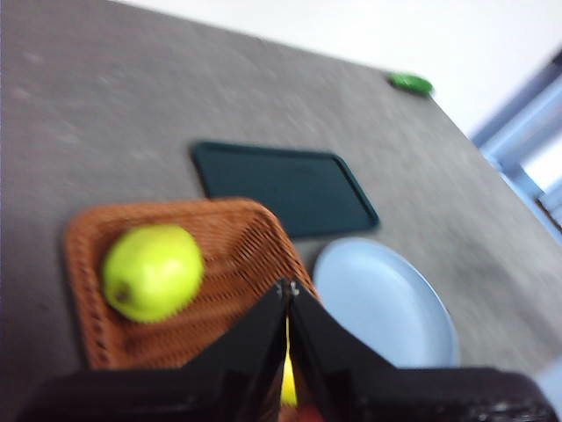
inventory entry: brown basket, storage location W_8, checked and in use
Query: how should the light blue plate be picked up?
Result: grip it gently by the rim
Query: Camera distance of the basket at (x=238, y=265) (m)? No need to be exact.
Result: approx. 0.42 metres
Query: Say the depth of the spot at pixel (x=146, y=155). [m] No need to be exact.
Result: approx. 0.47 metres
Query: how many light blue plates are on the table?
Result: just one
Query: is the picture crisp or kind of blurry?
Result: kind of blurry
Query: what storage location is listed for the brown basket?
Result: the brown basket's storage location is W_8.
